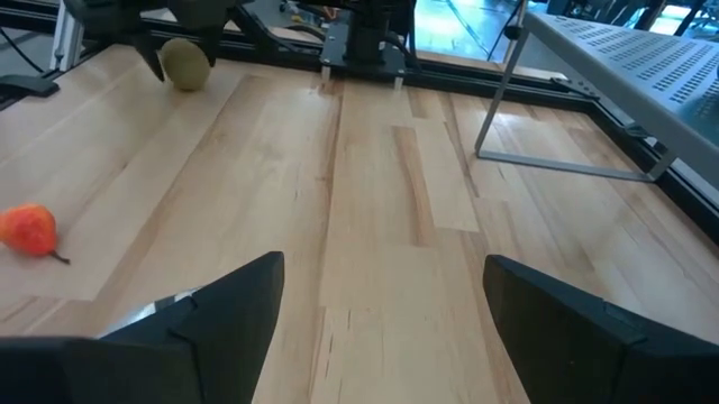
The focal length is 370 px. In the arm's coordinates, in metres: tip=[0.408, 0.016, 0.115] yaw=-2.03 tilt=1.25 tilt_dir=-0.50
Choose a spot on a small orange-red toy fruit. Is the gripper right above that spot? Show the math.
Small orange-red toy fruit: at (28, 235)
Going straight down, the gripper lands: below the image
Error right in the image ≈ -0.211 m
Error up in the image ≈ 0.097 m
Image right, in the arm's axes = (cos(yaw), sin(yaw)) = (cos(-2.03), sin(-2.03)) = (-0.443, -0.896)
Image up, in the arm's axes = (-sin(yaw), cos(yaw)) = (0.896, -0.443)
Move = error right × image right + error up × image up = -0.211 × (-0.443, -0.896) + 0.097 × (0.896, -0.443) = (0.180, 0.146) m
New position = tip + move = (0.408, 0.016) + (0.180, 0.146) = (0.588, 0.162) m
Distance to move = √(0.180² + 0.146²) = 0.232 m
Lined up (within 0.02 m)? 0.232 ≥ 0.02, so no
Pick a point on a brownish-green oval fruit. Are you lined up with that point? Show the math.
Brownish-green oval fruit: at (183, 57)
Going straight down, the gripper lands: below the image
Error right in the image ≈ -0.203 m
Error up in the image ≈ 0.361 m
Image right, in the arm's axes = (cos(yaw), sin(yaw)) = (cos(-2.03), sin(-2.03)) = (-0.443, -0.896)
Image up, in the arm's axes = (-sin(yaw), cos(yaw)) = (0.896, -0.443)
Move = error right × image right + error up × image up = -0.203 × (-0.443, -0.896) + 0.361 × (0.896, -0.443) = (0.413, 0.022) m
New position = tip + move = (0.408, 0.016) + (0.413, 0.022) = (0.821, 0.038) m
Distance to move = √(0.413² + 0.022²) = 0.414 m
Lined up (within 0.02 m)? 0.414 ≥ 0.02, so no
